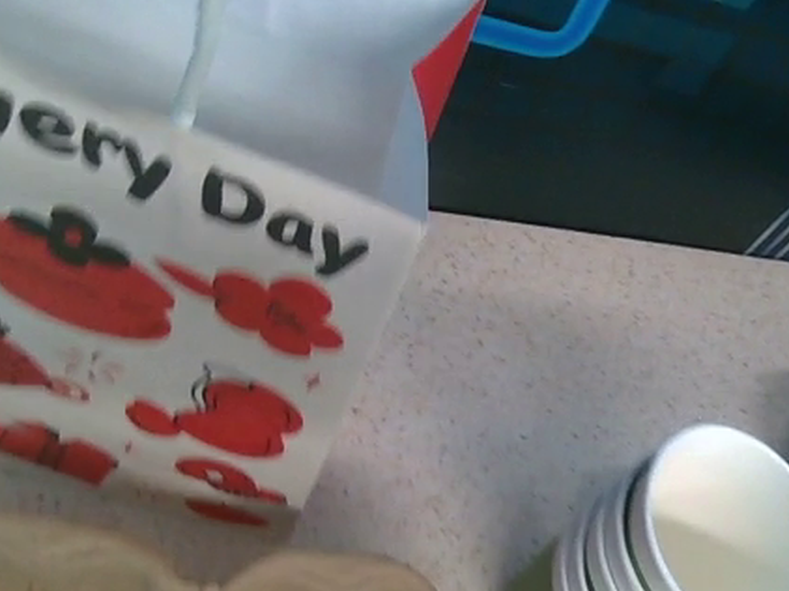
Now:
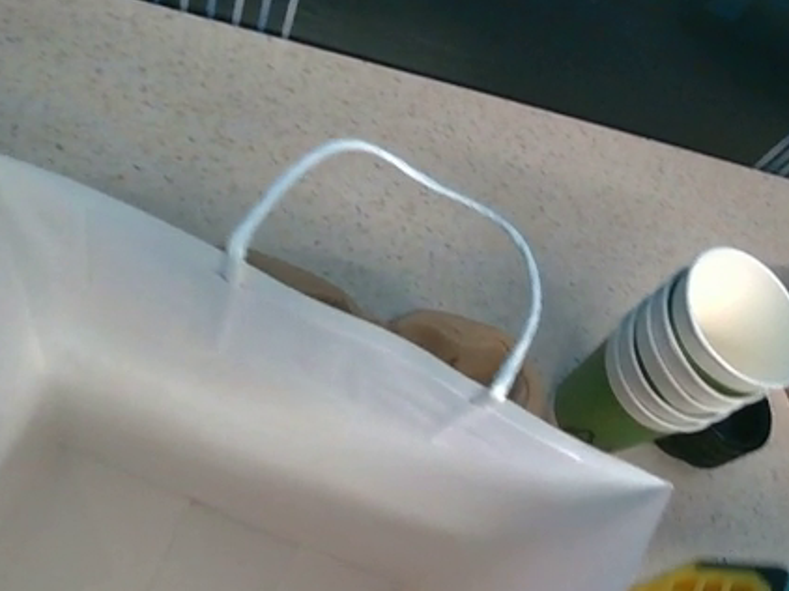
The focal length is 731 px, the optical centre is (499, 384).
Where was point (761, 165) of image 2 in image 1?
[752, 250]
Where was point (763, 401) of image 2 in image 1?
hidden
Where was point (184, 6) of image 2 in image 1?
hidden
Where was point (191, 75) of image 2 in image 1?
hidden
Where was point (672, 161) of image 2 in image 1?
[644, 259]
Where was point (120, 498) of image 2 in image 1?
out of view
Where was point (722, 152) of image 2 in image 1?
[704, 240]
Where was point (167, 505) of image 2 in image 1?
out of view
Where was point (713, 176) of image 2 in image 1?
[695, 271]
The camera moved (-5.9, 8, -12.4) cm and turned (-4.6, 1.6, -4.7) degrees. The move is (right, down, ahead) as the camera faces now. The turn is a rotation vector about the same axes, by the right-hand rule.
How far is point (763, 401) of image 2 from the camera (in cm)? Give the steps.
Same point in image 1: hidden, so can't triangulate
Depth ≈ 57.9 cm
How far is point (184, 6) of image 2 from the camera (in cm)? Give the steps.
Same point in image 1: hidden, so can't triangulate
Depth ≈ 53.3 cm
